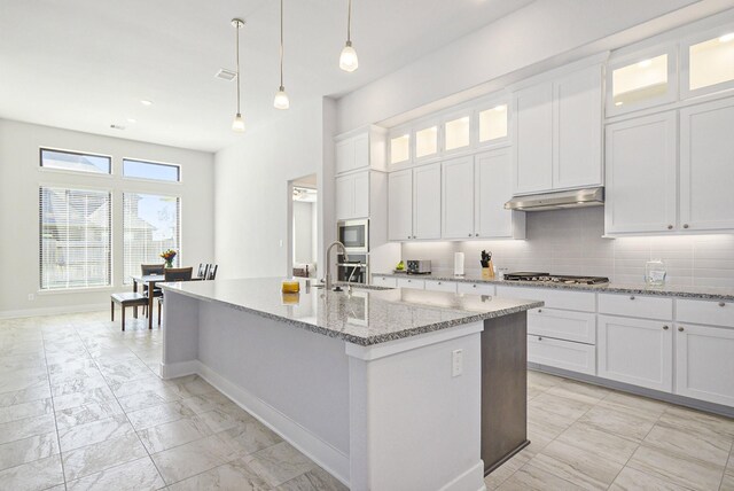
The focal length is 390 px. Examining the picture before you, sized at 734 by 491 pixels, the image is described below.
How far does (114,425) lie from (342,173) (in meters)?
3.90

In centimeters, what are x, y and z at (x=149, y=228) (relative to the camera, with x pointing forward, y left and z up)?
(823, 453, 35)

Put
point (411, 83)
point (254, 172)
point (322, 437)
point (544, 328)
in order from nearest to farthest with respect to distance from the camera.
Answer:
point (322, 437) < point (544, 328) < point (411, 83) < point (254, 172)

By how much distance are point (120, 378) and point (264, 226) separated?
3948 millimetres

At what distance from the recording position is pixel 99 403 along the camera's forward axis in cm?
298

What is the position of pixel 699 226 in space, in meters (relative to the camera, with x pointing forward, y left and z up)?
(2.89, -2.43, 0.14)

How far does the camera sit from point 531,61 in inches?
139

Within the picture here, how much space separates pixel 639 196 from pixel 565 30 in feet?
4.97

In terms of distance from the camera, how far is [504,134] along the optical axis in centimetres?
413

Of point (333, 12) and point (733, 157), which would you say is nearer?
point (733, 157)

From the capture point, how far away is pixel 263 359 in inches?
106

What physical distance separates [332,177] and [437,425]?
441 centimetres

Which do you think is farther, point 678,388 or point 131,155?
point 131,155

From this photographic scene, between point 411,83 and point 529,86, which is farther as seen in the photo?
point 411,83

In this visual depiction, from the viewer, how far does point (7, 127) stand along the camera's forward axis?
21.8 feet

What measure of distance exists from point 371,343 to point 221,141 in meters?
7.75

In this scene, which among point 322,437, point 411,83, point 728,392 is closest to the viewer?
point 322,437

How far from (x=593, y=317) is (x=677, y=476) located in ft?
4.54

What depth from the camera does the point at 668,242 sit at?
329 centimetres

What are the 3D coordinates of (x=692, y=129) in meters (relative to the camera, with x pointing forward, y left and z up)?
(2.92, -2.40, 0.86)

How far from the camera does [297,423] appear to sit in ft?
7.63

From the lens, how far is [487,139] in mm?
4238

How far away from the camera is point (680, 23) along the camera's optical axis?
9.66 ft
